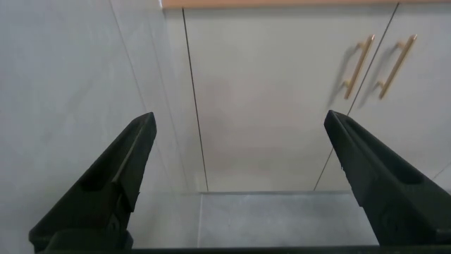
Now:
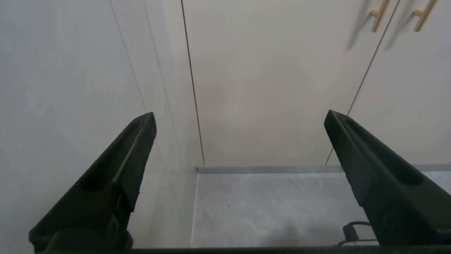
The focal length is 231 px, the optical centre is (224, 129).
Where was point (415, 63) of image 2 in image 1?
[383, 117]
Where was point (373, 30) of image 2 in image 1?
[346, 98]
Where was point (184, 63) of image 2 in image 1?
[193, 119]
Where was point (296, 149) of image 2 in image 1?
[287, 179]
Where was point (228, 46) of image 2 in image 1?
[229, 108]
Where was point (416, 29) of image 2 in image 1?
[380, 97]
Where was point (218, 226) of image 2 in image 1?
[220, 243]
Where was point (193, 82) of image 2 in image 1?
[200, 132]
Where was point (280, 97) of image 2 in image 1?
[272, 141]
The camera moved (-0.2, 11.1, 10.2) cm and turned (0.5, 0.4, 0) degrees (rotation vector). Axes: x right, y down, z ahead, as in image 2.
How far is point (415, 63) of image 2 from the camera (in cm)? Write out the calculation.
Same point in image 1: (383, 117)
Lens distortion: small
With the camera's turn undone = (383, 117) rotated by (-0.5, -0.4, 0) degrees = (381, 119)
Shift in y = 119 − 63 = 56 px
Pixels from centre = 119 − 129 = -10 px
Depth = (focal length × move down − pixels from centre × move ahead) ÷ shift = (231 × 11.1 − (-10) × 10.2) ÷ 56 = (2564.1 − (-102)) ÷ 56 = 2666.1 ÷ 56 = 47.6 cm
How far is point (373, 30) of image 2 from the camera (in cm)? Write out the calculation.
Same point in image 1: (346, 98)
Lens distortion: small
With the camera's turn undone = (346, 98) rotated by (-0.5, -0.4, 0) degrees = (344, 100)
Shift in y = 100 − 30 = 70 px
Pixels from centre = 100 − 129 = -29 px
Depth = (focal length × move down − pixels from centre × move ahead) ÷ shift = (231 × 11.1 − (-29) × 10.2) ÷ 70 = (2564.1 − (-295.8)) ÷ 70 = 2859.9 ÷ 70 = 40.9 cm
